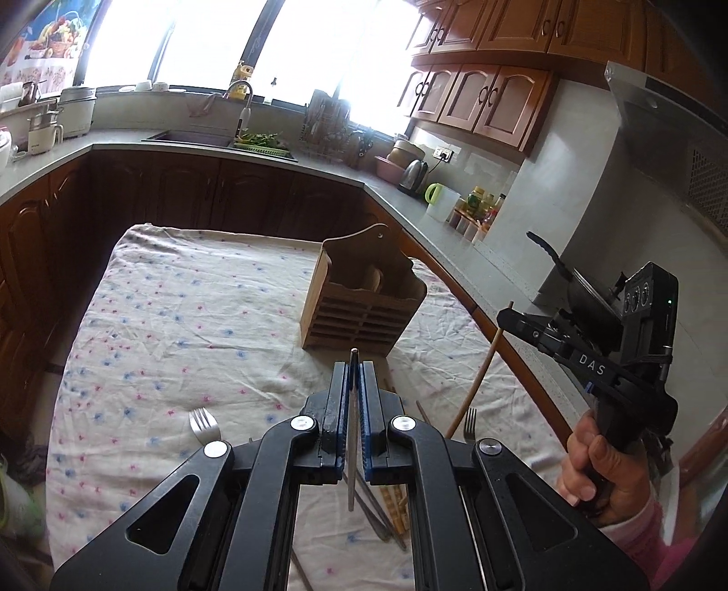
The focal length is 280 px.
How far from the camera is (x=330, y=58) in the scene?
141.1 centimetres

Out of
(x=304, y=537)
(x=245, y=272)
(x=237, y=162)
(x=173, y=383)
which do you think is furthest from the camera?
(x=237, y=162)

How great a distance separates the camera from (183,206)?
112.8 centimetres

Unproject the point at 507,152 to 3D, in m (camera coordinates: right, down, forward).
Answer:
(0.722, -0.671, 1.021)

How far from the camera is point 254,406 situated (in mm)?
296

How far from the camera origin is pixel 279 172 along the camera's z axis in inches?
46.74

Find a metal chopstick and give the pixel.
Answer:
[351, 437]

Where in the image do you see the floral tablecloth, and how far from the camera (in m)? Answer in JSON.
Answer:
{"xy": [182, 318], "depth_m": 0.350}

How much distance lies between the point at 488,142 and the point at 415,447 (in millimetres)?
1394

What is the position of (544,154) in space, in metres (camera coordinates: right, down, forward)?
(0.737, -0.546, 0.773)

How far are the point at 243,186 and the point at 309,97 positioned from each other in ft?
2.586

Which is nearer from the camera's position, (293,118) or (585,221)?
(585,221)

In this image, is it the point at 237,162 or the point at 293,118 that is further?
the point at 293,118

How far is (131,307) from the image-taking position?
1.055 feet

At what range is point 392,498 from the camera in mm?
255

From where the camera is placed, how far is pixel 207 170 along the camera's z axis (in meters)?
1.065

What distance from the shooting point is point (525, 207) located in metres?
0.878

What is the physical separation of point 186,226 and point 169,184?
9.42 inches

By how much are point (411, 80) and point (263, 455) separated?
2.122m
